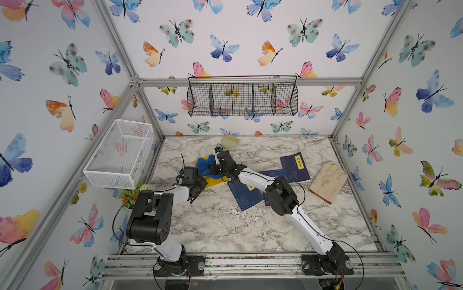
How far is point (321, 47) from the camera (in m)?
0.852
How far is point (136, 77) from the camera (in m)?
0.928
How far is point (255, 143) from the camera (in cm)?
120.2
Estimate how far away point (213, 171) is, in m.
0.950
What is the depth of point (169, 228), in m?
0.508
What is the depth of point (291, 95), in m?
0.990
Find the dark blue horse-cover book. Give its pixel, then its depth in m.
(293, 165), 1.069 m
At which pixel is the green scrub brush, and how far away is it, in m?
(230, 142), 1.199 m
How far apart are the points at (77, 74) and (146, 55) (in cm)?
31.3
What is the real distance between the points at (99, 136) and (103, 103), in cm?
18.2
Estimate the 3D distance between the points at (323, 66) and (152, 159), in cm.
112.4
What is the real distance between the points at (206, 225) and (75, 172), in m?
0.545
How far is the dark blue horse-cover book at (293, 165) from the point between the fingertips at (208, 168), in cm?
49.7
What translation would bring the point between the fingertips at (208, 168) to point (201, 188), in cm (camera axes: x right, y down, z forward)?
-0.7, 8.7, -16.3
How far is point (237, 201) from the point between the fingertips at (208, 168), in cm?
26.2
